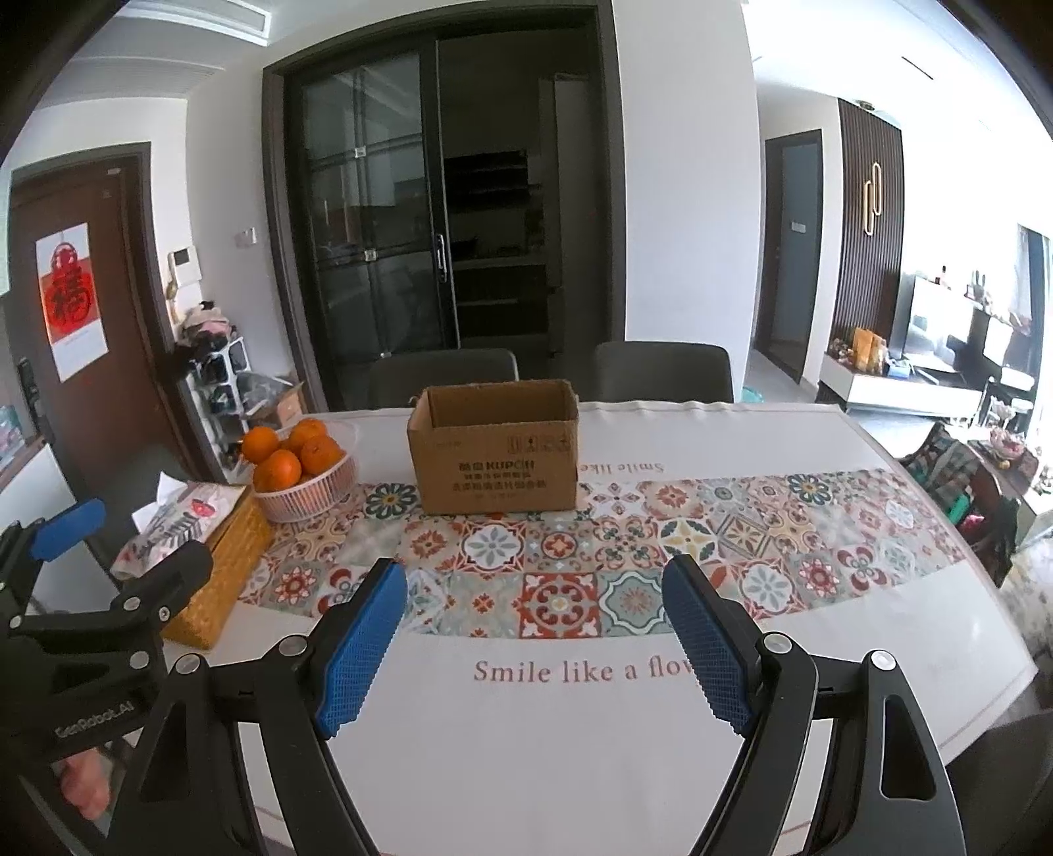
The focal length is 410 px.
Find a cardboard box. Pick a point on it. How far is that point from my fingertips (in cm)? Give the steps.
Where the fingertips would meet: pixel (535, 565), depth ≈ 12.9 cm
Cardboard box: pixel (487, 447), depth ≈ 53.5 cm
Ahead = object depth - fingertip depth = 53.5 - 12.9 = 40.6 cm
Right of the fingertips ≈ -6.0 cm
Down from the fingertips ≈ -4.4 cm
Distance = sqrt(ahead^2 + right^2 + down^2) = sqrt(40.6^2 + (-6.0)^2 + (-4.4)^2) = 41.3 cm
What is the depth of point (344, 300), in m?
1.681
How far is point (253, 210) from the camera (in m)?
1.304
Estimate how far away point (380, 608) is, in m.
0.096
